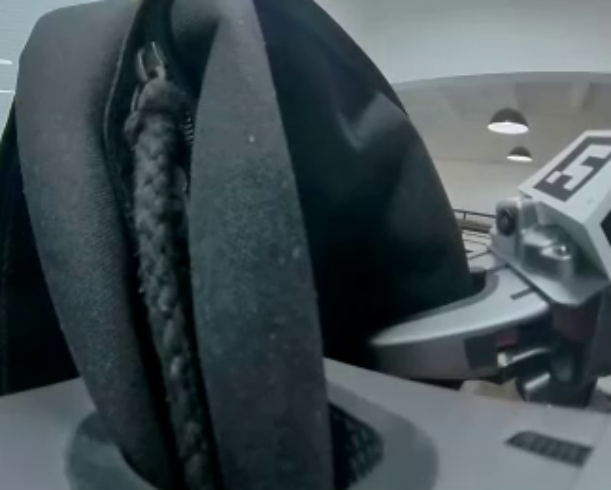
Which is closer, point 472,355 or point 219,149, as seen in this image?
point 219,149

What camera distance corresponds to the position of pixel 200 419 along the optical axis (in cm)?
6.7

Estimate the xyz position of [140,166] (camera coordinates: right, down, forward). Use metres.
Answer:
(-0.043, -0.020, 0.064)

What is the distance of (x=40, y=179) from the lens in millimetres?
53

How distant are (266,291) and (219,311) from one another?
12mm

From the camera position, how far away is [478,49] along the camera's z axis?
6.594 ft

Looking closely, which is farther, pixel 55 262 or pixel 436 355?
pixel 436 355

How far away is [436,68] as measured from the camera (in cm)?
219.6

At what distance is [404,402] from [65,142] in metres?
0.12

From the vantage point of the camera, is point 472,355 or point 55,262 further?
point 472,355

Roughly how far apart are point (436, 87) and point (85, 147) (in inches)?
119.67

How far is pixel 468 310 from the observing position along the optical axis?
0.507ft

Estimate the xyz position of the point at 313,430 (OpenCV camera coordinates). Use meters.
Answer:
(0.004, 0.046, 0.067)

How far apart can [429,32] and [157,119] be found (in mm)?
3040

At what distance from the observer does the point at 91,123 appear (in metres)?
0.06

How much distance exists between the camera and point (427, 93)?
2.57 meters

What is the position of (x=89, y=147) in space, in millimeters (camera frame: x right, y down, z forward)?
(-58, -26, 60)

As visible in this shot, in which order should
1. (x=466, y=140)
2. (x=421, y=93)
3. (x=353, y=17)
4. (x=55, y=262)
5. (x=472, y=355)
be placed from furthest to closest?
1. (x=466, y=140)
2. (x=421, y=93)
3. (x=353, y=17)
4. (x=472, y=355)
5. (x=55, y=262)

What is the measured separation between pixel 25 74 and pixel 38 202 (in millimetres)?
42

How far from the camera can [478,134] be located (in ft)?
12.29

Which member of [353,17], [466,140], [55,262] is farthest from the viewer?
[466,140]

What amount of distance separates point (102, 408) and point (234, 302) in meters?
0.05

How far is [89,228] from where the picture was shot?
2.32 inches
